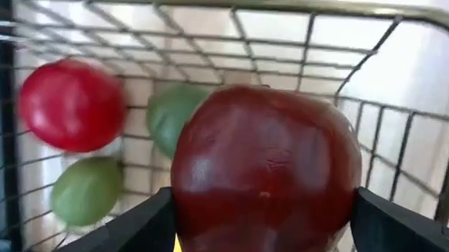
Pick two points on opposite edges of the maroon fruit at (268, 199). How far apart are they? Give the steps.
Actual size ≈ 6.1 cm
Edge pixels: (171, 172), (347, 222)
Apparent size = √((347 − 171)² + (222 − 172)²) = 183 px
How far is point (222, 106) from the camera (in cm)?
9.4
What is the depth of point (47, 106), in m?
0.192
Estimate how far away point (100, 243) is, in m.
0.066
